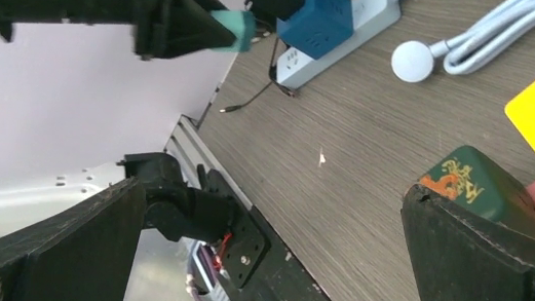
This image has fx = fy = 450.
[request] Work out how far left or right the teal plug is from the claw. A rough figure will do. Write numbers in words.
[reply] Left by thirty-eight millimetres
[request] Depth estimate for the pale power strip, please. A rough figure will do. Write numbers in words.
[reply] Four hundred sixty-one millimetres
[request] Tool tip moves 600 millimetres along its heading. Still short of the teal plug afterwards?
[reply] No
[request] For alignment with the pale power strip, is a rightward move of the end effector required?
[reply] Yes
